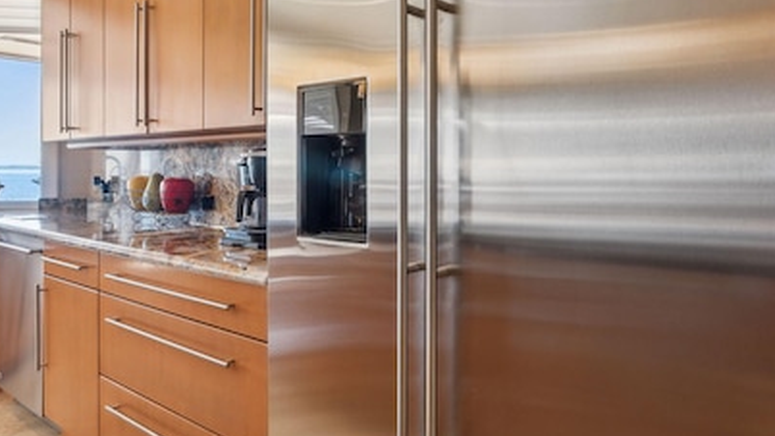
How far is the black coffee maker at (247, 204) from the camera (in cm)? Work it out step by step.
Edges: (246, 151), (244, 247)
Actual span ≈ 35.1 cm
Span in the image = √((246 - 244)² + (247 - 151)²) = 96 px
Focal length ≈ 690 px
Depth = focal length × actual span / span in the image = 690 × 35.1 / 96 = 252.3 cm
